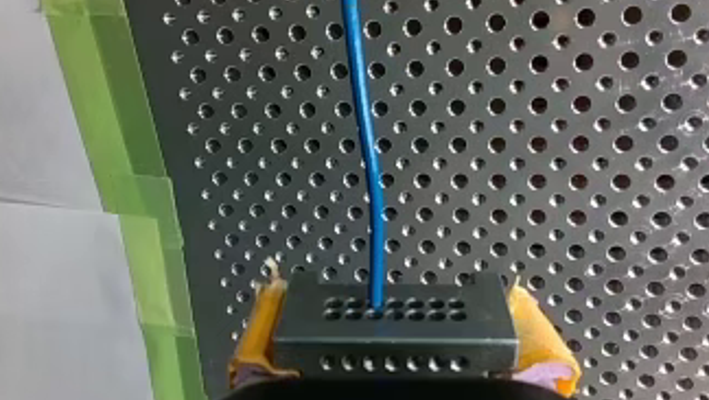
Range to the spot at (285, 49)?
About 34.4 centimeters
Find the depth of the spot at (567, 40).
About 30.5 centimeters
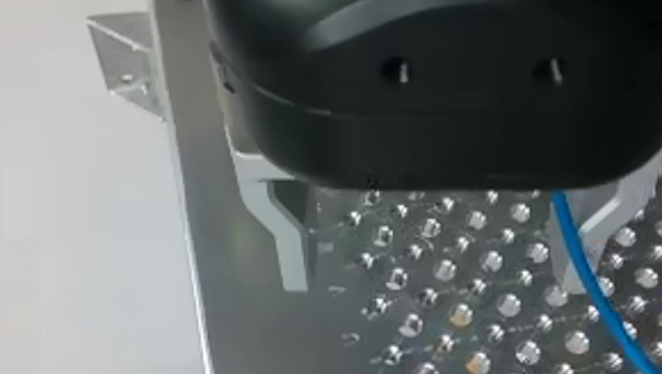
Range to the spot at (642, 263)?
About 27.4 centimeters
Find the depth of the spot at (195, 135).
About 30.1 centimeters
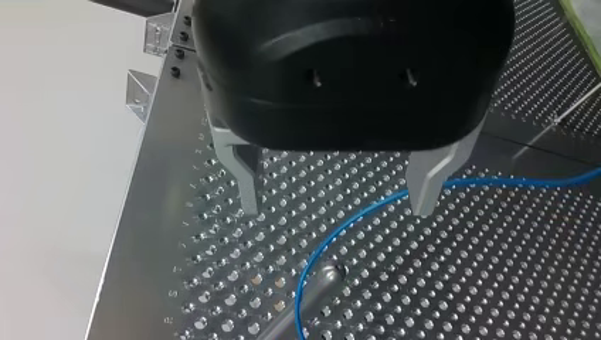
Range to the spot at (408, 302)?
About 39.6 centimeters
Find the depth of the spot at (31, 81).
About 44.2 centimeters
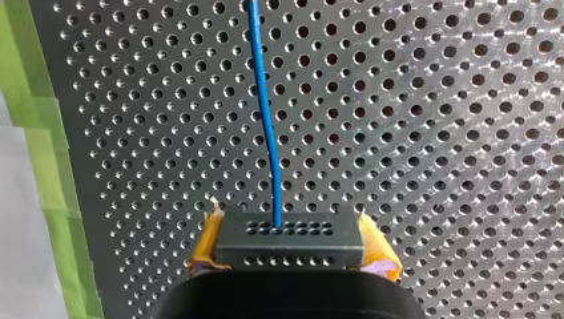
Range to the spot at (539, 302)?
About 33.4 centimeters
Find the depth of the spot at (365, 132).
About 30.6 centimeters
